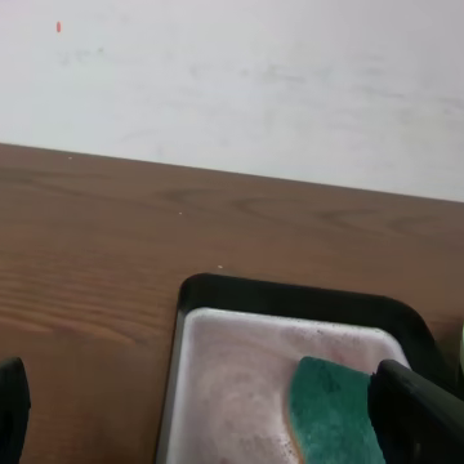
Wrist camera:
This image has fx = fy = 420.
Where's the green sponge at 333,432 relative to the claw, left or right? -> Right
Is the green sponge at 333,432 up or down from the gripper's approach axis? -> Down
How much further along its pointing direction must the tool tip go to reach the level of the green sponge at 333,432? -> 9.1 centimeters
